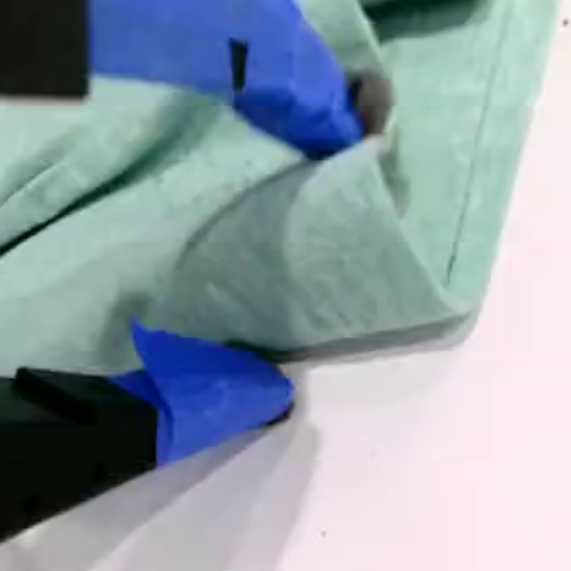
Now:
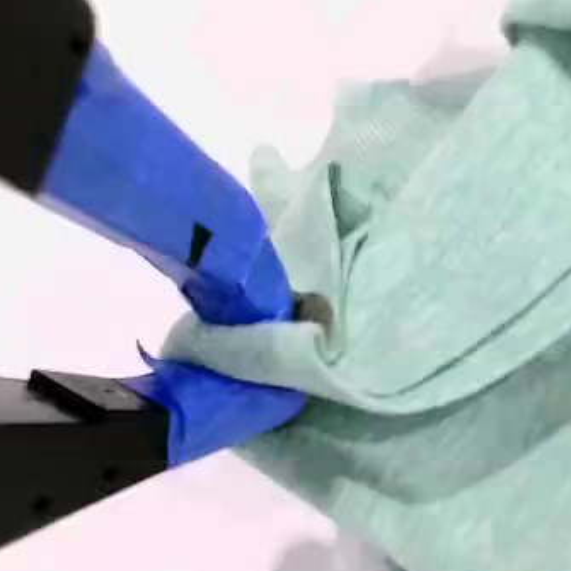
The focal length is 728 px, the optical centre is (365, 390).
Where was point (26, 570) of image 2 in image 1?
out of view
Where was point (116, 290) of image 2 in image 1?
out of view
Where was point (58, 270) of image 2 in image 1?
out of view
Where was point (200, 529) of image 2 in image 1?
out of view
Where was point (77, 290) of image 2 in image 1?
out of view
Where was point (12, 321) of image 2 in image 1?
out of view
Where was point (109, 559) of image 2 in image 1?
out of view
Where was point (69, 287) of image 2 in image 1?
out of view
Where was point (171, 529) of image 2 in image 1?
out of view
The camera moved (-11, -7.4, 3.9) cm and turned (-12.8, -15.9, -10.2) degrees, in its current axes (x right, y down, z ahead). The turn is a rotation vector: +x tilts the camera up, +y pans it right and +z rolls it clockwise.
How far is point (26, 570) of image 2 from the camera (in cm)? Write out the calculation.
Match in image 1: out of view, so can't triangulate
Depth ≈ 29.5 cm
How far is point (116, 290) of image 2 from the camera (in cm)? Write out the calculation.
Match in image 1: out of view, so can't triangulate
Depth ≈ 31.9 cm
